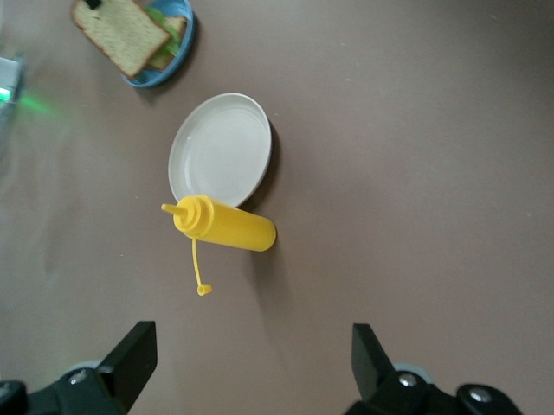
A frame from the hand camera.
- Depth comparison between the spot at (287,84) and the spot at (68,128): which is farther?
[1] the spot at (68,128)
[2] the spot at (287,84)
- [1]
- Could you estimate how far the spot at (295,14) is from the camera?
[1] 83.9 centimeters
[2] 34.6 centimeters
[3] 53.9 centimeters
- [3]
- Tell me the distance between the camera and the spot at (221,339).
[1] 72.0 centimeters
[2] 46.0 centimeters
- [2]
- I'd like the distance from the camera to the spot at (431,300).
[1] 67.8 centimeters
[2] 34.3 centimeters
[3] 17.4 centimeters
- [2]
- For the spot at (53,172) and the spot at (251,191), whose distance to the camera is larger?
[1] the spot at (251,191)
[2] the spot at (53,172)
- [2]
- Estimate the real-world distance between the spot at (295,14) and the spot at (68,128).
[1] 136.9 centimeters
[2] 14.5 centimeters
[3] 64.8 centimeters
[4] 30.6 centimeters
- [3]
